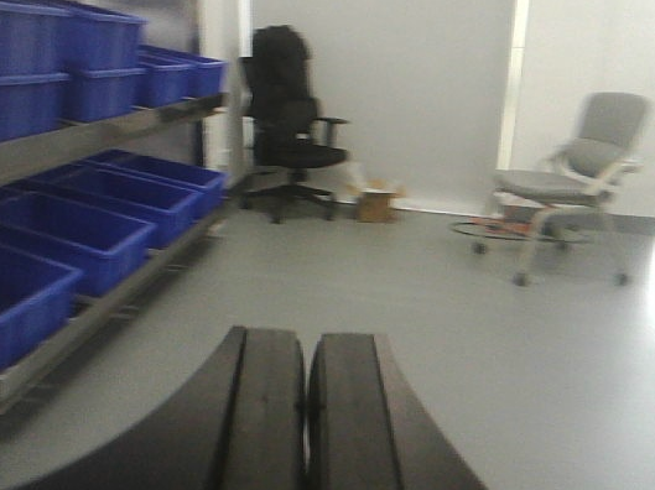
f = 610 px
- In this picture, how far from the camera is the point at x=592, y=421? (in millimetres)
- 1846 millimetres.
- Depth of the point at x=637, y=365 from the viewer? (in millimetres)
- 2176 millimetres.
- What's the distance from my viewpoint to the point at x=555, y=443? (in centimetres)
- 173.7 centimetres.
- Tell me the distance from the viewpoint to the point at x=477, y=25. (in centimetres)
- 381.3 centimetres.
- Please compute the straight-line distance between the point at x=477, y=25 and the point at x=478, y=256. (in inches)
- 60.8 inches.
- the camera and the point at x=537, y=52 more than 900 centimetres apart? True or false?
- False.
